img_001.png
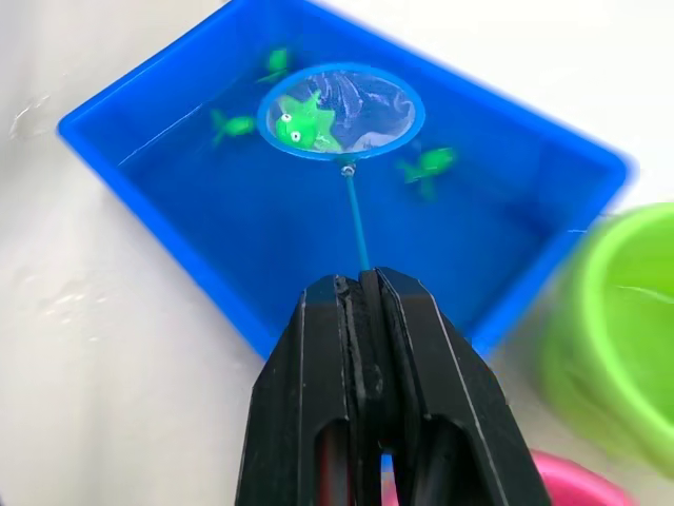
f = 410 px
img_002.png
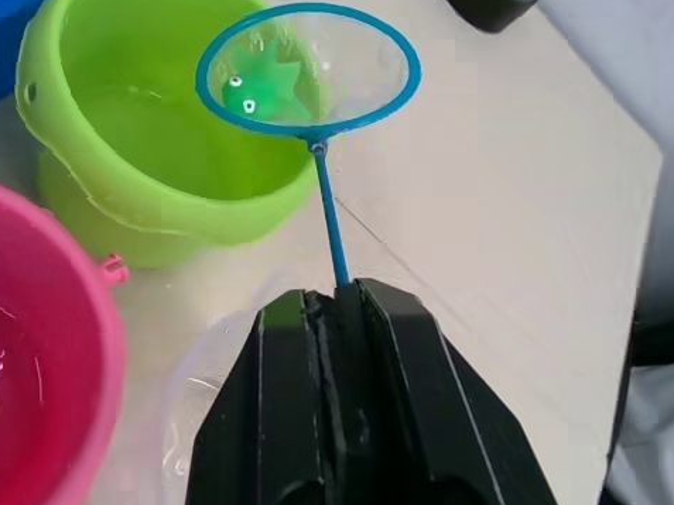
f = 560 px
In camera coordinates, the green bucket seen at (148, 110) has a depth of 25.8 cm.
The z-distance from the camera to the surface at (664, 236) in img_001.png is 18.3 cm.
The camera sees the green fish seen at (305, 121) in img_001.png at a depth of 20.3 cm.
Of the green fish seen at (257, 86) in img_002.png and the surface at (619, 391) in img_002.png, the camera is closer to the green fish seen at (257, 86) in img_002.png.
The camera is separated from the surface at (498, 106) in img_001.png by 22.2 cm.
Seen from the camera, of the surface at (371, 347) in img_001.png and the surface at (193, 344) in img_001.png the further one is the surface at (193, 344) in img_001.png.
